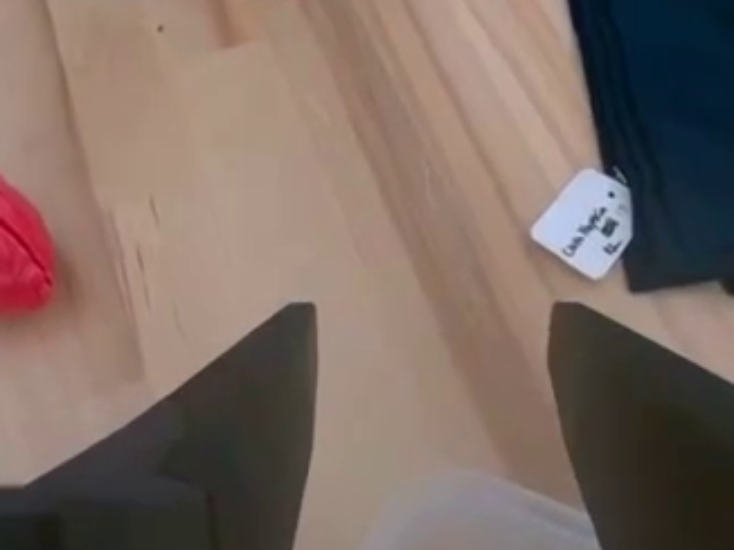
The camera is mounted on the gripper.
Query: Would cropping away the right half of the photo leave the white tag near (584, 228) in it?
[1] no
[2] yes
Result: [1] no
Query: Someone directly behind the camera, looking where it looks, wants to face the white tag near (584, 228). Should they turn right or left?
[1] right
[2] left
Result: [1] right
